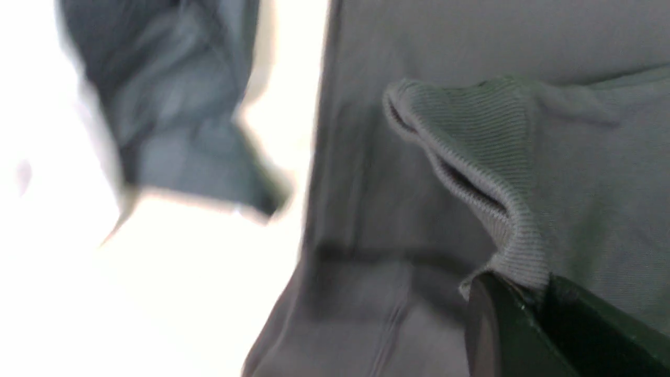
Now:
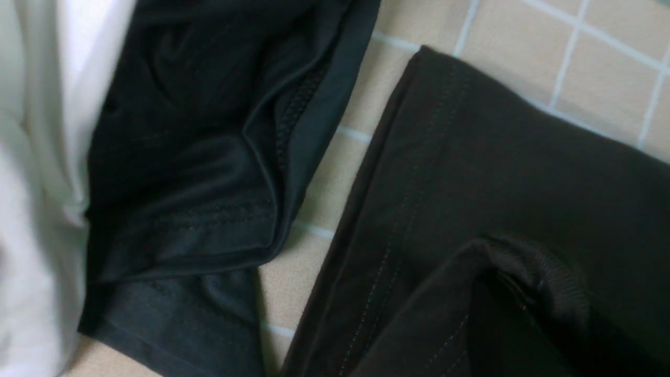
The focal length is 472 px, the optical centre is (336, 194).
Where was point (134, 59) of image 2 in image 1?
out of view
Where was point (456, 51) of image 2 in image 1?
out of view
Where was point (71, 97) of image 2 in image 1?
out of view
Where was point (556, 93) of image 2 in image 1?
out of view
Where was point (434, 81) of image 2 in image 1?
out of view
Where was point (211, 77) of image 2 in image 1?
out of view
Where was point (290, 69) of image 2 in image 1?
out of view
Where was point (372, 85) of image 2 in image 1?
out of view
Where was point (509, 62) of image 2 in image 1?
out of view
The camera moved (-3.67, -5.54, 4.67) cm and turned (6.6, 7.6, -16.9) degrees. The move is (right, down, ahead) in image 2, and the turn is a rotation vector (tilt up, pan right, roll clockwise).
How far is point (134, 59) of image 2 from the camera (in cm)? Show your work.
Same point in image 1: out of view, so can't triangulate
Depth by eye ~ 11.9 cm
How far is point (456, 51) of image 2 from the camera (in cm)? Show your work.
Same point in image 1: out of view, so can't triangulate
Depth by eye ~ 18.3 cm
